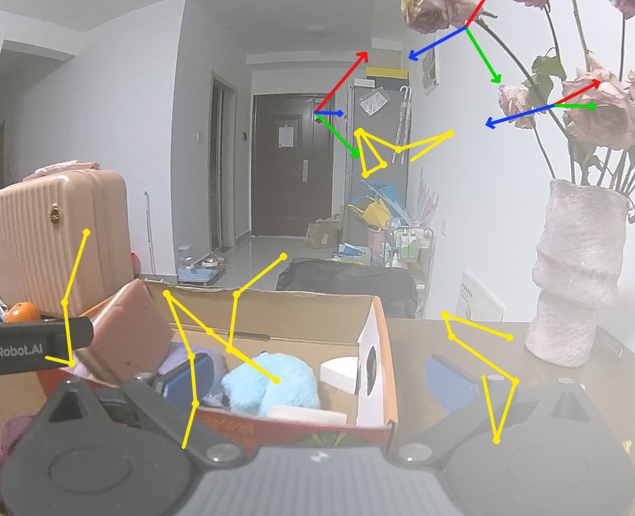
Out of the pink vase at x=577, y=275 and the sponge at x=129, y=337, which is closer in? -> The sponge.
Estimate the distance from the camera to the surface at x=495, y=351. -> 0.39 m.
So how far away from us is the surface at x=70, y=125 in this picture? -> 2.39 m.
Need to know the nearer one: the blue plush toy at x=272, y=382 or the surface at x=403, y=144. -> The blue plush toy at x=272, y=382.
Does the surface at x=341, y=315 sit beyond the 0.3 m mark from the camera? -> Yes.
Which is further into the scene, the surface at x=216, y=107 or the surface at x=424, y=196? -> The surface at x=216, y=107.
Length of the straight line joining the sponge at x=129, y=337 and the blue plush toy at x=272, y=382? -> 0.13 m.
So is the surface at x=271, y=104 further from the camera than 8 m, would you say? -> No.
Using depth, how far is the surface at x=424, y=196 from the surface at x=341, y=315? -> 1.95 m.
